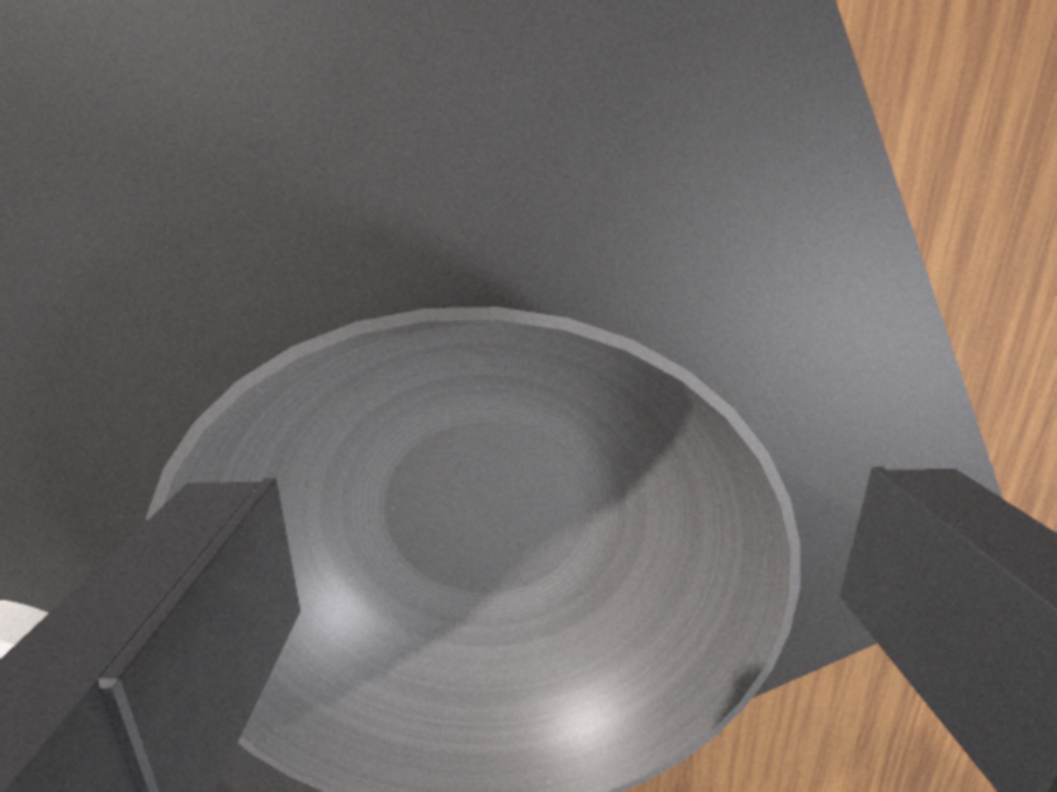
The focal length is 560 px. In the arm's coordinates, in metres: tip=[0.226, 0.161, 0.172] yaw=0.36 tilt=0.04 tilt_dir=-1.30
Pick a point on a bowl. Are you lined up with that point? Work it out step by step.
Bowl: pixel (502, 553)
Spot straight below the gripper: (542, 350)
Gap right in the picture ≈ -0.013 m
Gap up in the picture ≈ -0.094 m
Picture right, in the arm's axes = (cos(yaw), sin(yaw)) = (cos(0.36), sin(0.36)) = (0.936, 0.352)
Picture up, in the arm's axes = (-sin(yaw), cos(yaw)) = (-0.352, 0.936)
Move = gap right × picture right + gap up × picture up = -0.013 × (0.936, 0.352) + (-0.094) × (-0.352, 0.936) = (0.021, -0.093) m
Target = tip + move = (0.226, 0.161) + (0.021, -0.093) = (0.247, 0.068) m
Distance to move = √(0.021² + (-0.093)²) = 0.095 m
Lined up (within 0.02 m)? 0.095 ≥ 0.02, so no
